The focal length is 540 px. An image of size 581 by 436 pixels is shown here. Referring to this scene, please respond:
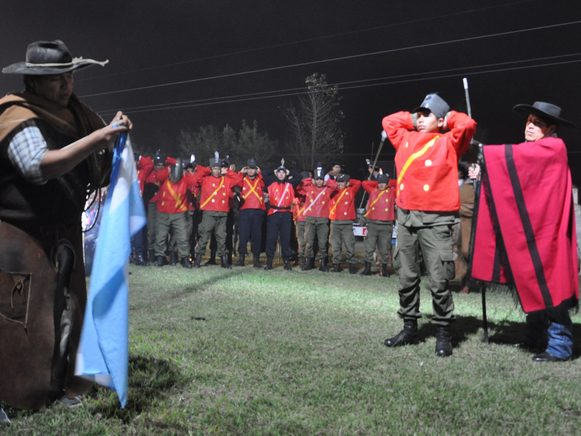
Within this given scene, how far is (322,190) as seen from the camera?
45.5ft

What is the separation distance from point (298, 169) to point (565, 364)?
3351 centimetres

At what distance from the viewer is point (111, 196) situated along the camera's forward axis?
3217mm

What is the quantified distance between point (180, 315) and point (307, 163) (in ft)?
98.6

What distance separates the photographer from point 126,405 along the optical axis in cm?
342

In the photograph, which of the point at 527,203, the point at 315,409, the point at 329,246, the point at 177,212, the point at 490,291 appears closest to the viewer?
the point at 315,409

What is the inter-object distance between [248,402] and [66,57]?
7.98 ft

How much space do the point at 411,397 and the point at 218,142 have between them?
43410mm

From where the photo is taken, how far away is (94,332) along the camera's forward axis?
120 inches

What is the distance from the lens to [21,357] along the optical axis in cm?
295

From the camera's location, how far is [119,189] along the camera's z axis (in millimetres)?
3231

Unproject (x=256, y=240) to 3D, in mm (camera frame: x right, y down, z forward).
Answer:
(-890, 574, 13959)

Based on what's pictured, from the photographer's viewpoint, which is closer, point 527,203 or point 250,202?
point 527,203

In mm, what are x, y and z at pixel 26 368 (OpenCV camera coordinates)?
(-1497, 854, 2974)

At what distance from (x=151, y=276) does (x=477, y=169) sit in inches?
270

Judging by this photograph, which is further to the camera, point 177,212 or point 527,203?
point 177,212

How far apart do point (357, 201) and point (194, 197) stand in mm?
18931

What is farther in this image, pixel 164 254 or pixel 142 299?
pixel 164 254

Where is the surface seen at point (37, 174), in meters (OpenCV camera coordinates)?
(-1.35, -0.23, 2.81)

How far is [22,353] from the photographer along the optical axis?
2955mm

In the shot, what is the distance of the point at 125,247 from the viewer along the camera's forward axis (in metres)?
3.13

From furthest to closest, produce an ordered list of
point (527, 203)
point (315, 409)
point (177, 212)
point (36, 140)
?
1. point (177, 212)
2. point (527, 203)
3. point (315, 409)
4. point (36, 140)

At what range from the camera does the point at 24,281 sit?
3000 mm
